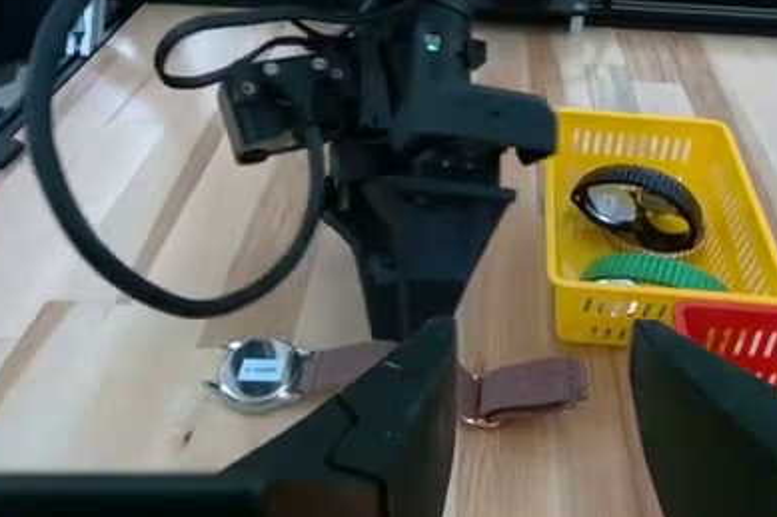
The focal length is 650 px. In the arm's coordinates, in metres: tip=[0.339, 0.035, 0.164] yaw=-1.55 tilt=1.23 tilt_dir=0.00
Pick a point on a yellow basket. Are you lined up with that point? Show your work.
Yellow basket: pixel (680, 144)
Where the gripper would land if it went straight down: below the picture
Offset right in the picture ≈ 0.118 m
Offset up in the picture ≈ 0.274 m
Picture right, in the arm's axes = (cos(yaw), sin(yaw)) = (cos(-1.55), sin(-1.55)) = (0.021, -1.000)
Picture up, in the arm's axes = (-sin(yaw), cos(yaw)) = (1.000, 0.021)
Move = offset right * picture right + offset up * picture up = 0.118 * (0.021, -1.000) + 0.274 * (1.000, 0.021) = (0.276, -0.112) m
Target = tip + move = (0.339, 0.035) + (0.276, -0.112) = (0.615, -0.077) m
Length of the move = sqrt(0.276^2 + (-0.112)^2) = 0.298 m
Lined up (within 0.02 m)? 0.298 >= 0.02, so no
